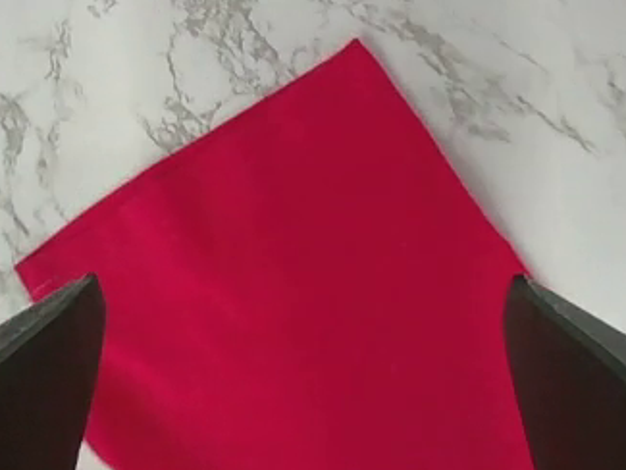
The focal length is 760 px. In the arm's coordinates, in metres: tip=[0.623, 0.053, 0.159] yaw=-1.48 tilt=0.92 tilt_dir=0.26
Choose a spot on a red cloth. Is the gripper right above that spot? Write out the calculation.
Red cloth: pixel (307, 430)
Where the gripper would land: (380, 264)
Gap right in the image ≈ -0.029 m
Gap up in the image ≈ -0.063 m
Image right, in the arm's axes = (cos(yaw), sin(yaw)) = (cos(-1.48), sin(-1.48)) = (0.091, -0.996)
Image up, in the arm's axes = (-sin(yaw), cos(yaw)) = (0.996, 0.091)
Move = gap right * image right + gap up * image up = -0.029 * (0.091, -0.996) + (-0.063) * (0.996, 0.091) = (-0.065, 0.023) m
Goal = tip + move = (0.623, 0.053) + (-0.065, 0.023) = (0.558, 0.076) m
Length of the move = sqrt((-0.065)^2 + 0.023^2) = 0.069 m
Lined up (within 0.02 m)? 0.069 >= 0.02, so no
